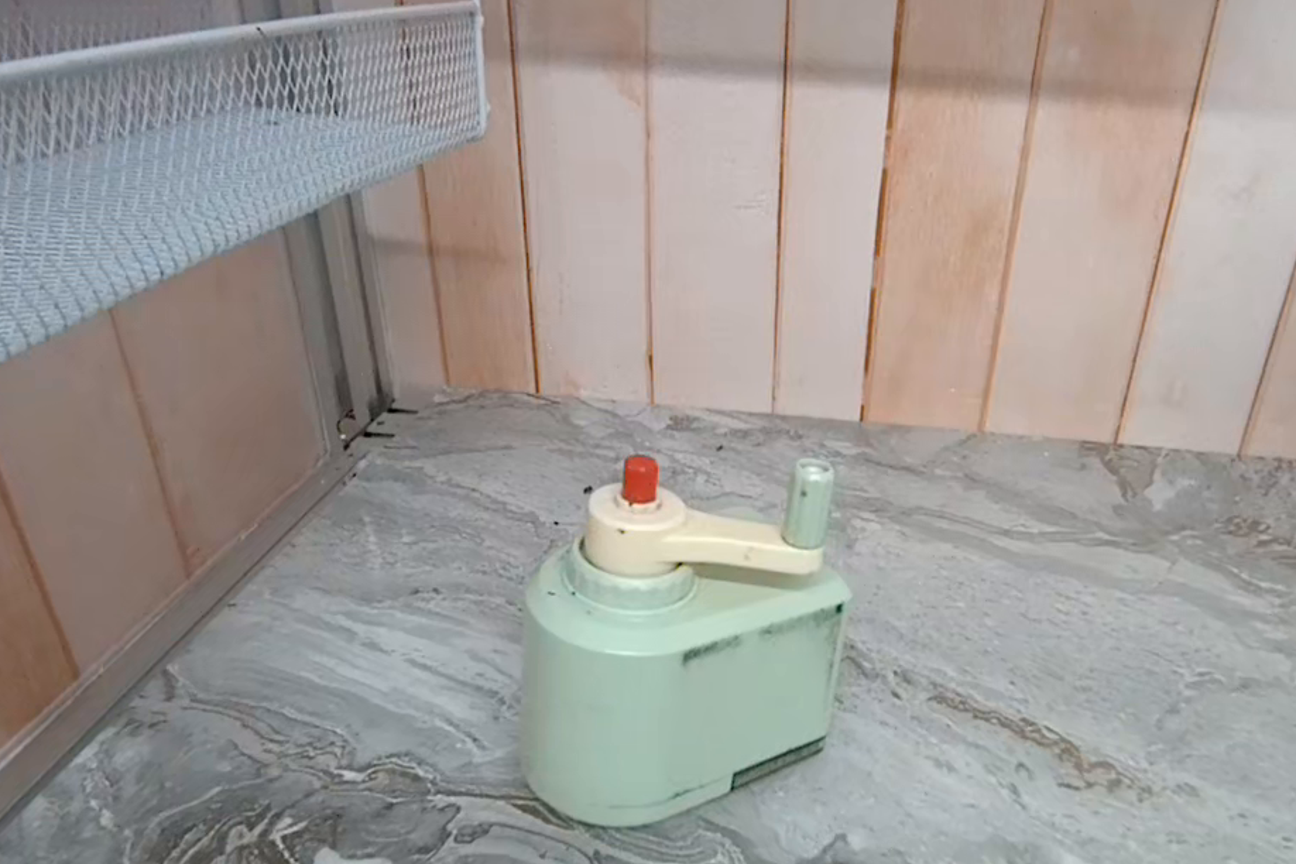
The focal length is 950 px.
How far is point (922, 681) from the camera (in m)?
0.321
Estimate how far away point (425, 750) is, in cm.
28.9
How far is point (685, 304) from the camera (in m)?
0.489
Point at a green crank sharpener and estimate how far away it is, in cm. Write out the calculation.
Location: (678, 613)
Endpoints: (527, 639), (842, 644)
Size in the image = sqrt((842 - 527)^2 + (644 - 639)^2) = 315 px
Real size ≈ 8.7 cm
Depth = focal length * real size / size in the image = 950 * 8.7 / 315 = 26.2 cm
